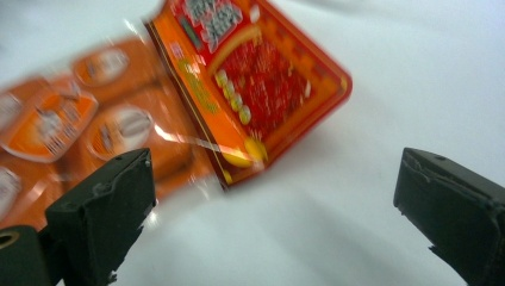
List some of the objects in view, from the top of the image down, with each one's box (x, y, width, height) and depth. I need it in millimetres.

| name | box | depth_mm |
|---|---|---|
| orange snack package | [73, 37, 89, 69] | 187 |
| orange snack package | [64, 86, 128, 100] | 164 |
| orange snack package | [1, 87, 97, 76] | 166 |
| orange snack package | [0, 153, 63, 77] | 145 |

